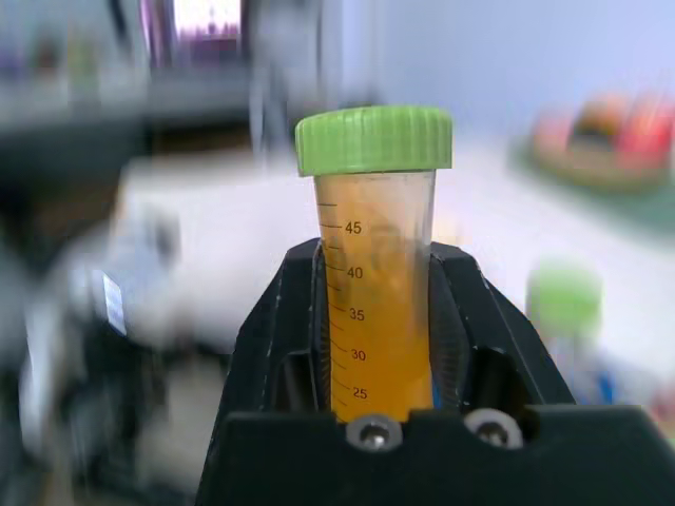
So how far is the yellow test tube near (374, 316) from the surface at (365, 404)? Answer in meters. Just the number. 0.025
the surface at (350, 245) further from lens than the surface at (474, 337) Yes.
Looking at this photo, what's the depth of the yellow test tube near (374, 316)? Answer in meters. Just the number. 0.093
Would the surface at (347, 284) be farther from the viewpoint than the surface at (392, 475)? Yes.
Give the depth of the surface at (648, 486) relative to the camera. Answer in meters. Just the number. 0.047
Tell me how far into the scene the surface at (365, 404) sits, measured from the camera. Answer in meters. Just the number. 0.102
what is distance of the surface at (351, 202) to the camera
Answer in meters. Just the number. 0.084
Estimate the true distance between the surface at (350, 245) and the surface at (351, 202). Answer in meters. Just the number. 0.009
